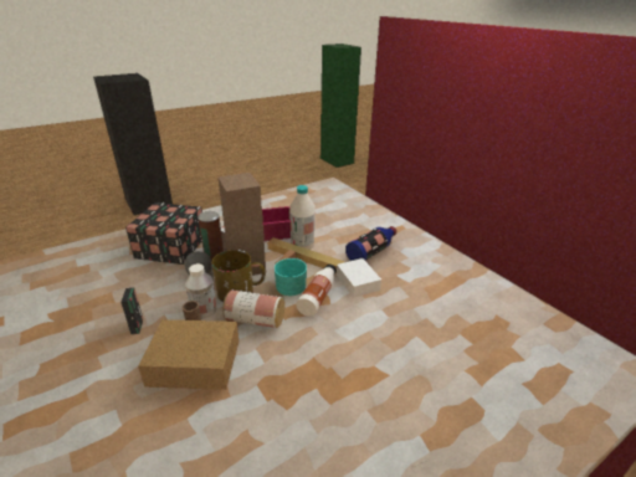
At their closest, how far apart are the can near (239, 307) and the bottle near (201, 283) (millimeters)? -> 36
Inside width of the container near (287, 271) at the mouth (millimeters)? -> 75
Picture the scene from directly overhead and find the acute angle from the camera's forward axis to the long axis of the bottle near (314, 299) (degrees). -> 21
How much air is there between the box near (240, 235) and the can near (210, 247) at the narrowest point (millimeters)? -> 18
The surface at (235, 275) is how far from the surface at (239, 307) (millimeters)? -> 82
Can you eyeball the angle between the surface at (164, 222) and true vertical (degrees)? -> 90
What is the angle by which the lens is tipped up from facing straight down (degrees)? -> 58
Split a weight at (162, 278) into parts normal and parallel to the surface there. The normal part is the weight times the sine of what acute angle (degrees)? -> 90
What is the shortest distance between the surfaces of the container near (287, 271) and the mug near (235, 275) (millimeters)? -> 21
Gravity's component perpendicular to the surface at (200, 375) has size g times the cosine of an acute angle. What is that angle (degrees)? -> 90
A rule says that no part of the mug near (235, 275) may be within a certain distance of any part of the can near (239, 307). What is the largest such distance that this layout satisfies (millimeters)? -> 10
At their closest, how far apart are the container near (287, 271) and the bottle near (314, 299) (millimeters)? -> 14
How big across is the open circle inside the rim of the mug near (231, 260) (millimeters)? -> 85
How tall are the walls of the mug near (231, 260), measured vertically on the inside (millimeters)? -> 87
